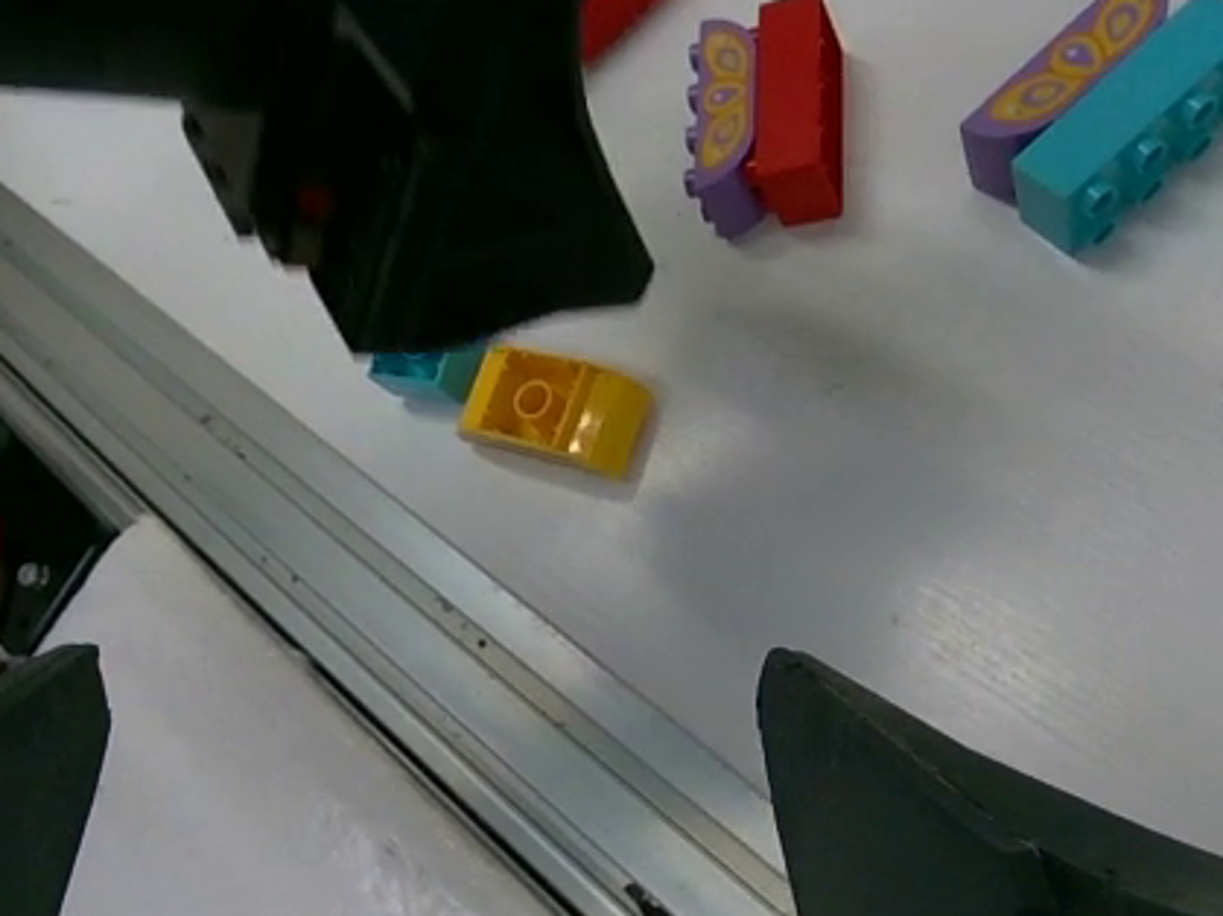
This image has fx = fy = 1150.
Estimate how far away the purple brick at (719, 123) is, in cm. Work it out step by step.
Real size: about 6.8 cm
Edges: (713, 21), (727, 236)
Size in the image = sqrt((727 - 713)^2 + (236 - 21)^2) = 215 px
Depth = focal length * real size / size in the image = 1150 * 6.8 / 215 = 36.4 cm
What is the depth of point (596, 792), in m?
0.355
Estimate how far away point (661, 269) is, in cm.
38.6
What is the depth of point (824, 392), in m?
0.346
